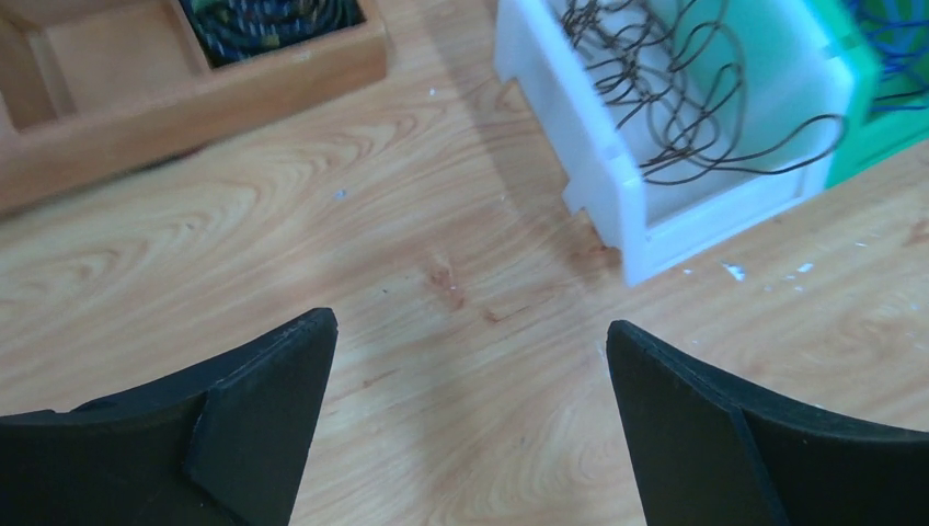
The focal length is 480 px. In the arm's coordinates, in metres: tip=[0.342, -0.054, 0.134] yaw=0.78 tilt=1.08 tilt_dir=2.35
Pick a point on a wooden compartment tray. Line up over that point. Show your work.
Wooden compartment tray: at (91, 57)
Going straight down, the gripper lands at: (472, 344)
Error right in the image ≈ -0.216 m
Error up in the image ≈ 0.152 m
Image right, in the arm's axes = (cos(yaw), sin(yaw)) = (cos(0.78), sin(0.78)) = (0.711, 0.703)
Image up, in the arm's axes = (-sin(yaw), cos(yaw)) = (-0.703, 0.711)
Move = error right × image right + error up × image up = -0.216 × (0.711, 0.703) + 0.152 × (-0.703, 0.711) = (-0.260, -0.044) m
Goal = tip + move = (0.342, -0.054) + (-0.260, -0.044) = (0.082, -0.098) m
Length of the move = √((-0.260)² + (-0.044)²) = 0.264 m
Already lined up (within 0.02 m)? 0.264 ≥ 0.02, so no
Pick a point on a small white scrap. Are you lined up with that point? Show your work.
Small white scrap: at (736, 271)
Going straight down, the gripper lands at: (472, 344)
Error right in the image ≈ 0.152 m
Error up in the image ≈ 0.046 m
Image right, in the arm's axes = (cos(yaw), sin(yaw)) = (cos(0.78), sin(0.78)) = (0.711, 0.703)
Image up, in the arm's axes = (-sin(yaw), cos(yaw)) = (-0.703, 0.711)
Move = error right × image right + error up × image up = 0.152 × (0.711, 0.703) + 0.046 × (-0.703, 0.711) = (0.076, 0.140) m
Goal = tip + move = (0.342, -0.054) + (0.076, 0.140) = (0.418, 0.086) m
Length of the move = √(0.076² + 0.140²) = 0.159 m
Lined up (within 0.02 m)? 0.159 ≥ 0.02, so no
